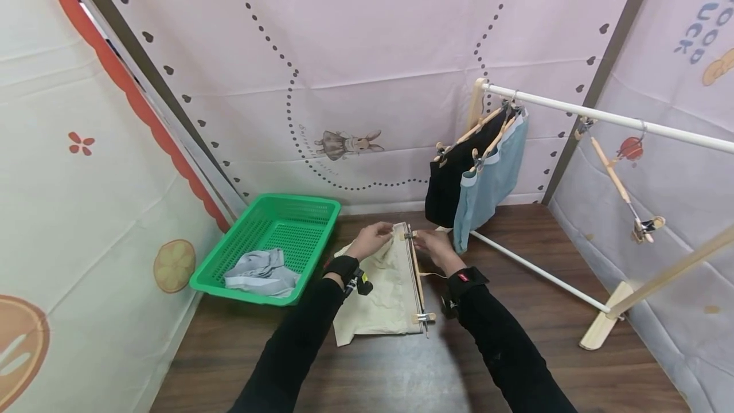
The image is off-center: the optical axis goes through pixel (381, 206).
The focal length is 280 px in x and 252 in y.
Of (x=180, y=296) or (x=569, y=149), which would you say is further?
(x=569, y=149)

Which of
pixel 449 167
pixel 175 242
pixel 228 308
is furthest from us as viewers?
pixel 228 308

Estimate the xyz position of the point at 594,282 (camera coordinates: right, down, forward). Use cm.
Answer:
(49.8, 19.6, 65.2)

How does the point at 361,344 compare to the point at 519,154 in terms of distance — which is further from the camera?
the point at 519,154

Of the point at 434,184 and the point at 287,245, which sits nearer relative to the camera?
the point at 434,184

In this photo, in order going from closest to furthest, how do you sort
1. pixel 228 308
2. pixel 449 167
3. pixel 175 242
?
pixel 449 167
pixel 175 242
pixel 228 308

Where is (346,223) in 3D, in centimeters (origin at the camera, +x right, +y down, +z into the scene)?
(-10.9, 5.7, 87.0)

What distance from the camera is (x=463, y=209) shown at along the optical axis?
52.5cm

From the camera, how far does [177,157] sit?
2.183 feet

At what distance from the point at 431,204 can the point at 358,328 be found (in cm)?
34.2

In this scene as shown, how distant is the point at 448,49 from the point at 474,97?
14.6cm

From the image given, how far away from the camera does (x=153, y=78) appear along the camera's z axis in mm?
561

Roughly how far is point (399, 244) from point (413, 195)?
20.5 centimetres

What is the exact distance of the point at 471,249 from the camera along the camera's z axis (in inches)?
29.64

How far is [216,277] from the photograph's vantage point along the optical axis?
68.9 cm

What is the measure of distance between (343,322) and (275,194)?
0.460 m

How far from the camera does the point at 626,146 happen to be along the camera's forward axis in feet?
1.881

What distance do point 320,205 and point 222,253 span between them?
0.284m

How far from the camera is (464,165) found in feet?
1.904

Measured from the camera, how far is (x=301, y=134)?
27.06 inches

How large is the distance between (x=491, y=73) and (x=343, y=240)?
23.42 inches

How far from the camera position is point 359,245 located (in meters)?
0.595

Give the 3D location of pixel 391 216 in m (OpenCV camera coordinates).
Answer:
(0.033, 0.034, 0.900)
